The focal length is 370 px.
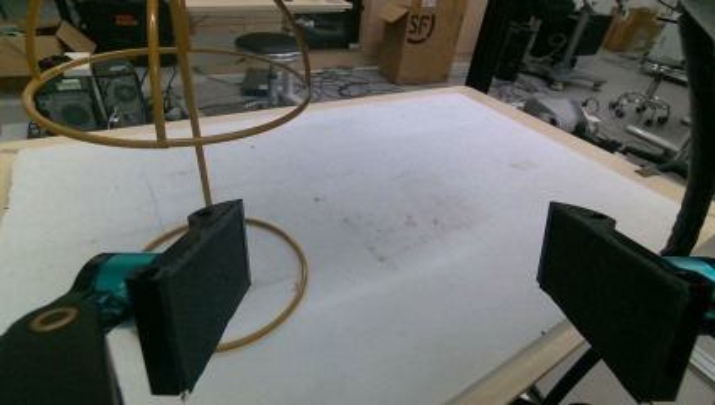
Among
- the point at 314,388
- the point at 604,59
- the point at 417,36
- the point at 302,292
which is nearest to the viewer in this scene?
the point at 314,388

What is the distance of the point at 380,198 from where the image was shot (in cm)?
46.8

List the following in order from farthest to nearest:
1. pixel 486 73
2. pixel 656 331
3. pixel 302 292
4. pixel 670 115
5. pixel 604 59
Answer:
pixel 604 59 → pixel 670 115 → pixel 486 73 → pixel 302 292 → pixel 656 331

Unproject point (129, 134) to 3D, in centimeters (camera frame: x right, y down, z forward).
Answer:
(-34.3, -10.3, 54.5)

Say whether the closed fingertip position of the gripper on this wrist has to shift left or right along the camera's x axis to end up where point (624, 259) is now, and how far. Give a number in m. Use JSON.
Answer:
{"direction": "right", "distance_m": 0.041}

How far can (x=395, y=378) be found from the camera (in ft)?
0.92

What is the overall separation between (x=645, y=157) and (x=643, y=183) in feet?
6.17

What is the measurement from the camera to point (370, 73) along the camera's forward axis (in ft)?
9.85

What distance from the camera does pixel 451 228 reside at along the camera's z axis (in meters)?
0.43

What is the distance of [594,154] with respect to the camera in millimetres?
663

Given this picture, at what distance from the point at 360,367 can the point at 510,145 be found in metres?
0.50

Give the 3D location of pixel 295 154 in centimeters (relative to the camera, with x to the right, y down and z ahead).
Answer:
(-9.0, -7.0, 53.4)

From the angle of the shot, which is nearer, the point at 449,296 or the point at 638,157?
the point at 449,296

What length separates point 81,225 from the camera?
374mm

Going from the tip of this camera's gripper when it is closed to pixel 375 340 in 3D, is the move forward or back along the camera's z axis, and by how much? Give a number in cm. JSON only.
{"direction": "forward", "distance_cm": 19.0}

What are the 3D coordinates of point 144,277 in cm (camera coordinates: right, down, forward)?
(-3.5, 1.2, 6.0)

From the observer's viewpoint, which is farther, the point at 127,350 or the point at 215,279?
the point at 127,350

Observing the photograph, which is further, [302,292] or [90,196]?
[90,196]

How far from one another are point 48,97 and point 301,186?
1337 millimetres

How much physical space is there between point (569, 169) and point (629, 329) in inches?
23.74

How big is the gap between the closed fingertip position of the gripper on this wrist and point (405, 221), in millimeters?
326

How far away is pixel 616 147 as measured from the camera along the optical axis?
1902 millimetres

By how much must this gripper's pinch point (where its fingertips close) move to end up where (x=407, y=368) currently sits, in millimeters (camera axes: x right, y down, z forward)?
(29, 123, 173)

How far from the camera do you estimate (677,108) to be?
117.88 inches

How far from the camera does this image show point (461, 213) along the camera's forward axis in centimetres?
46.0

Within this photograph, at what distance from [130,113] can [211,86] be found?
902 mm

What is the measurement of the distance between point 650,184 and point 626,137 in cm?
231.2
